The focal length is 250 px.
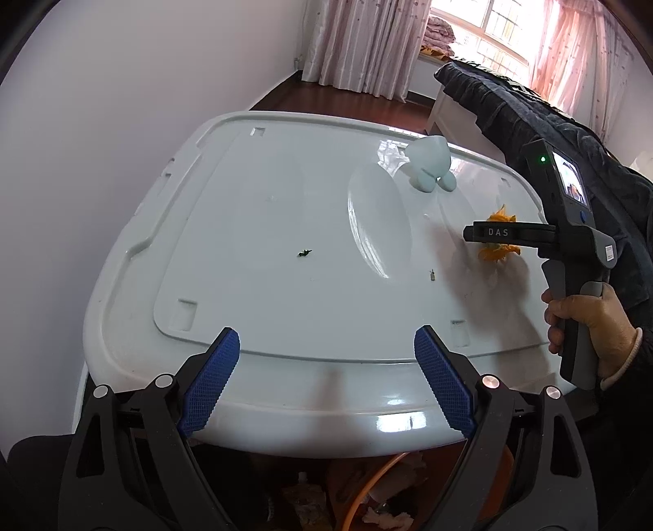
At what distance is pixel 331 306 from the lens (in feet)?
0.629

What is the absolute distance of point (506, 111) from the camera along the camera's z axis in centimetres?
51.4

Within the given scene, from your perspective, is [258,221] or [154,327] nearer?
[154,327]

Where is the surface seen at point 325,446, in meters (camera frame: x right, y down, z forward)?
(-0.002, 0.115, 0.130)

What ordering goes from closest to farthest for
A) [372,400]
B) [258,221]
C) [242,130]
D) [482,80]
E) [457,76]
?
[372,400], [258,221], [242,130], [482,80], [457,76]

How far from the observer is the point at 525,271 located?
25.3 centimetres

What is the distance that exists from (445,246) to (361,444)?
0.209 metres

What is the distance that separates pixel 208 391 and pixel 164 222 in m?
0.205

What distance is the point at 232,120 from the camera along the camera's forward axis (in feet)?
1.144

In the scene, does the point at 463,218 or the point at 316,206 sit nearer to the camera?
the point at 316,206

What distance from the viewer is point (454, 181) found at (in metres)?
0.318

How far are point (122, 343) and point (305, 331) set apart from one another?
0.494ft

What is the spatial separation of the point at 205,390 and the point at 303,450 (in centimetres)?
9.5

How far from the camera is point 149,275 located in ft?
0.589

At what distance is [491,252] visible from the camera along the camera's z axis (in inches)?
9.39

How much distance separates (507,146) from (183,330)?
0.839m

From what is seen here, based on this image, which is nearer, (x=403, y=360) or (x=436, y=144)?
(x=403, y=360)

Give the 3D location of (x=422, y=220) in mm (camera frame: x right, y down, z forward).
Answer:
(107, -51, 269)

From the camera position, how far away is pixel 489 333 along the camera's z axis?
194 mm

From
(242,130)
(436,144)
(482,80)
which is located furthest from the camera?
(482,80)

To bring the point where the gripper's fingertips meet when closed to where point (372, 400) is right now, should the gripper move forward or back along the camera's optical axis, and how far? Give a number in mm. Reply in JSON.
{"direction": "forward", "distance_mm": 23}

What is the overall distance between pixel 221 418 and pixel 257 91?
133.2 centimetres

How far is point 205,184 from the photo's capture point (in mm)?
253

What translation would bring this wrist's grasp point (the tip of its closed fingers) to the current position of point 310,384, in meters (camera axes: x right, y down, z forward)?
(-0.012, 0.045, 0.025)

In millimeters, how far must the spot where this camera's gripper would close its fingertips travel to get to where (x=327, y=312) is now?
58

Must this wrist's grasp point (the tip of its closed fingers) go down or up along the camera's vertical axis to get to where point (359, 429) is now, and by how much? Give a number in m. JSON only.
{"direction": "down", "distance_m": 0.071}

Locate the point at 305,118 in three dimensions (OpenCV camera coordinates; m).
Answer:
(-0.038, -0.244, 0.365)
